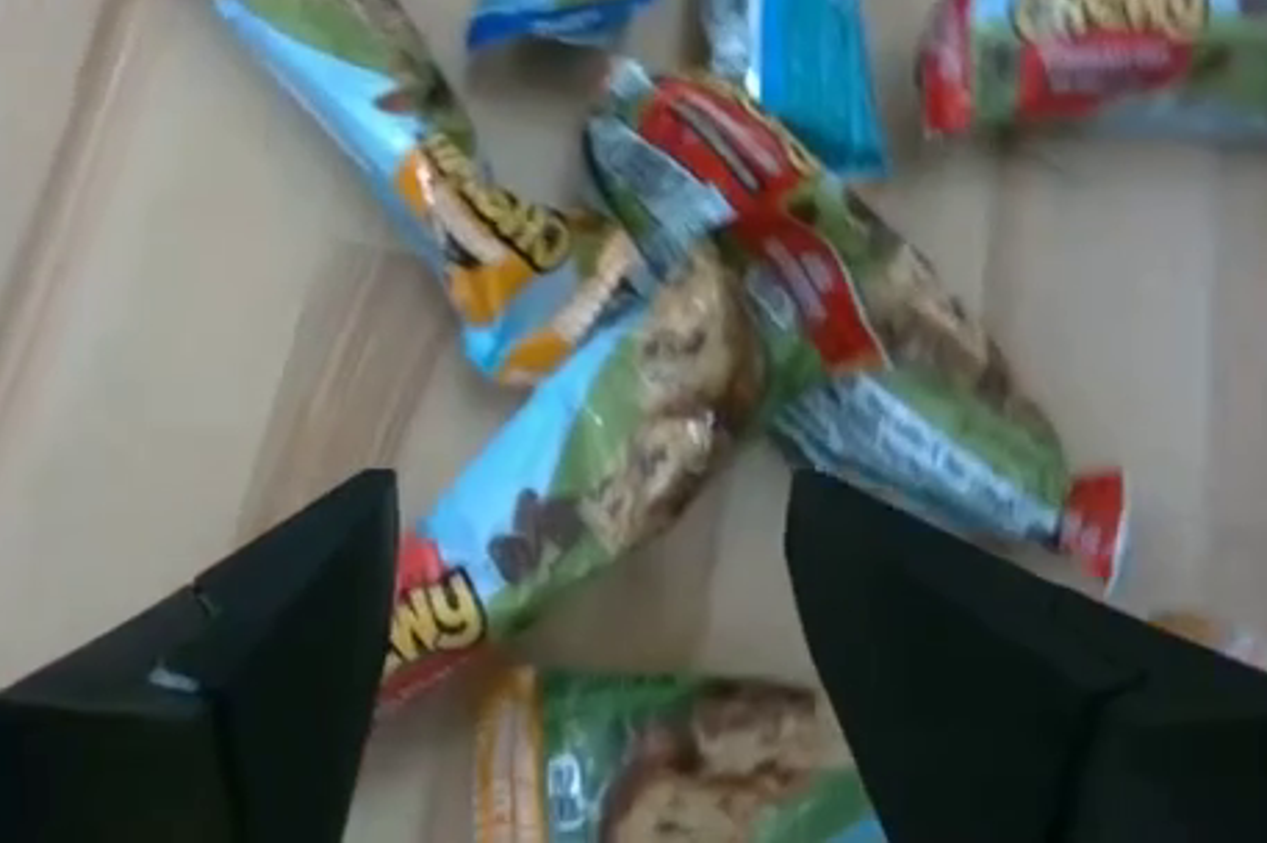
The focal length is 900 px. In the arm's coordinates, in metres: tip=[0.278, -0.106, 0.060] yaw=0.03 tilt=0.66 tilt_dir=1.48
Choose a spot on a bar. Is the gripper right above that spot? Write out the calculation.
Bar: at (686, 786)
Where the gripper would land: (559, 537)
Gap right in the picture ≈ 0.021 m
Gap up in the picture ≈ -0.038 m
Picture right, in the arm's axes = (cos(yaw), sin(yaw)) = (cos(0.03), sin(0.03)) = (1.000, 0.030)
Picture up, in the arm's axes = (-sin(yaw), cos(yaw)) = (-0.030, 1.000)
Move = gap right * picture right + gap up * picture up = 0.021 * (1.000, 0.030) + (-0.038) * (-0.030, 1.000) = (0.022, -0.037) m
Target = tip + move = (0.278, -0.106) + (0.022, -0.037) = (0.300, -0.143) m
Distance to move = sqrt(0.022^2 + (-0.037)^2) = 0.043 m
Lined up (within 0.02 m)? 0.043 >= 0.02, so no
